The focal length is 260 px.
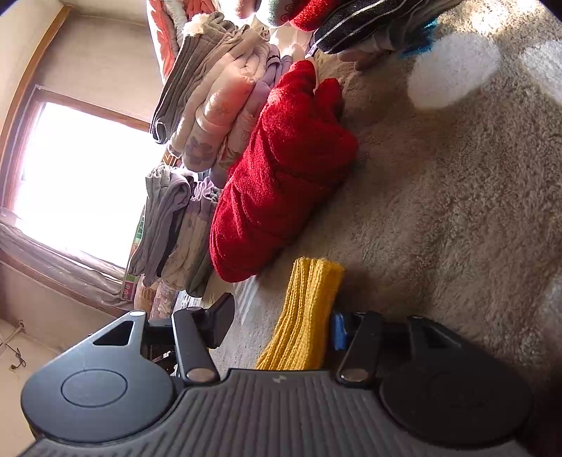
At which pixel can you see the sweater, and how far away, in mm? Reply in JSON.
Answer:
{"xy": [312, 302], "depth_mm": 115}

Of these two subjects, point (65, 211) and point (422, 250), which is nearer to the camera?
point (422, 250)

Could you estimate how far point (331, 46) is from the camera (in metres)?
0.172

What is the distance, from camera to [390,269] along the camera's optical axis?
110mm

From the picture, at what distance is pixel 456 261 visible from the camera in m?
0.079

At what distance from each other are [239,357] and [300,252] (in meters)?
0.128

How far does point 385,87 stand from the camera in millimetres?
158

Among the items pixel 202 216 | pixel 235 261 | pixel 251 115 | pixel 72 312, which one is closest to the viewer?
pixel 235 261

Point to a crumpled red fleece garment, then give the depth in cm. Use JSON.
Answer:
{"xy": [281, 176], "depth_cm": 15.4}

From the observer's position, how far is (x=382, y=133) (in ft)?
0.484

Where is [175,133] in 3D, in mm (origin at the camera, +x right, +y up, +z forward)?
(-166, 168, 381)

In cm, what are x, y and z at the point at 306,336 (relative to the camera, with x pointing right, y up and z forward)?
(1.3, -4.4, 11.0)

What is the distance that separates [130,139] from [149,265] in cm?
146.0

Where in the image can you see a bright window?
[77, 176]

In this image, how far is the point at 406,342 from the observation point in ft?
0.234

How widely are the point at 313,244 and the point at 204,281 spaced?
1.359 feet

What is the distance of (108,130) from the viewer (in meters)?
1.465

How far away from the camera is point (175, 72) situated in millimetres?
315

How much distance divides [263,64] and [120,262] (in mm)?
1881
